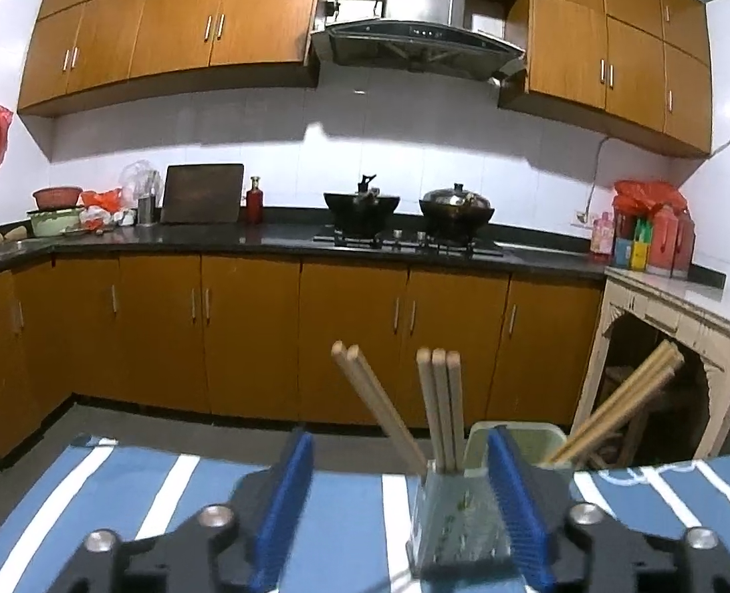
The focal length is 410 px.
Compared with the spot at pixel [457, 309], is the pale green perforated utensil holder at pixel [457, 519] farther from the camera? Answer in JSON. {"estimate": false}
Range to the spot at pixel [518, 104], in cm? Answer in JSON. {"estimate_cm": 168.6}
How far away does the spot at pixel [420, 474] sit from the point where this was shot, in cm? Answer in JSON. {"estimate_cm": 29.3}
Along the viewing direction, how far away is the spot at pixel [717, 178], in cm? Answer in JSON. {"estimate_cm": 143.7}
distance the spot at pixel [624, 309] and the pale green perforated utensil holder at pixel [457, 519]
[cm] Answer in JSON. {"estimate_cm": 127.1}
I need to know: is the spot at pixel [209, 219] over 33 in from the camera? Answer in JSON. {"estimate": true}
